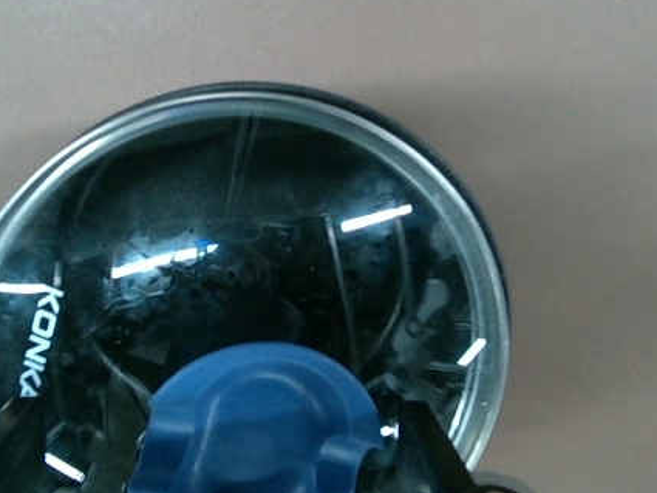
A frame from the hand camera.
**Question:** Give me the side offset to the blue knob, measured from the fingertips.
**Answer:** 0.9 cm right

